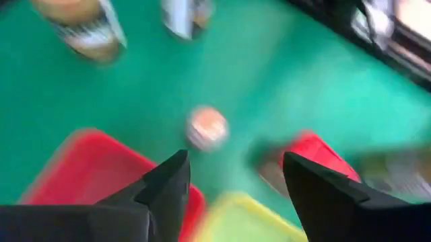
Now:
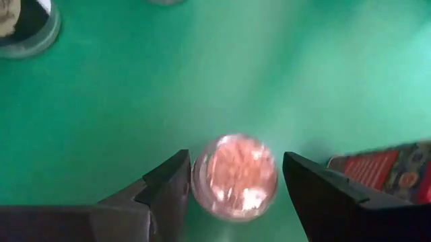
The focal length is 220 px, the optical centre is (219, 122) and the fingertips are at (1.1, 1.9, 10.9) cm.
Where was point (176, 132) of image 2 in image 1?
[181, 133]
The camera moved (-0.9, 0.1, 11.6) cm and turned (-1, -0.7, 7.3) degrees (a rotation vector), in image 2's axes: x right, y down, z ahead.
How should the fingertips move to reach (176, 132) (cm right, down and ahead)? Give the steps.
Same point in image 1: (181, 133)
Lens distortion: small
Corrected for the turn = (181, 133) rotated by (1, 0.7, -7.3) degrees = (185, 134)
Parallax in x = 185 − 176 = 9 px, too small to triangulate
Depth ≈ 14.5 cm
Right of the camera = (x − centre x) × depth ÷ focal length = (176 − 219) × 14.5 ÷ 220 = -2.8 cm
Down from the camera = (y − centre y) × depth ÷ focal length = (132 − 122) × 14.5 ÷ 220 = 0.7 cm
From the fingertips = (right, down, depth) − fingertips = (-2.8, 0.7, 14.5) − (1.1, 1.9, 10.9) = (-3.9, -1.2, 3.6) cm
Between the fingers? no
